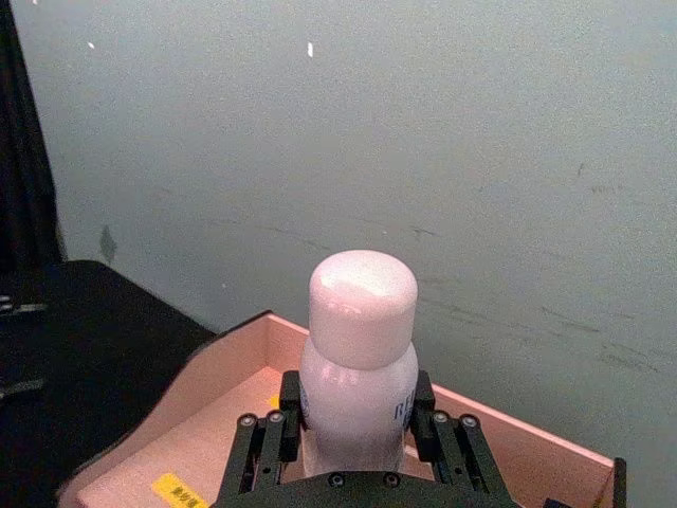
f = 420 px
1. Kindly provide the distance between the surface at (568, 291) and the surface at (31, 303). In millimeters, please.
730 mm
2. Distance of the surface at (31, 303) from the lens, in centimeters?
64.2 cm
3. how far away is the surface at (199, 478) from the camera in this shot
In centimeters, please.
27.2 cm
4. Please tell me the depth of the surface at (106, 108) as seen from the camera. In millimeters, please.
642 mm
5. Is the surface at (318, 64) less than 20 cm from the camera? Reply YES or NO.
NO
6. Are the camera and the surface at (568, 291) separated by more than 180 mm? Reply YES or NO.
YES
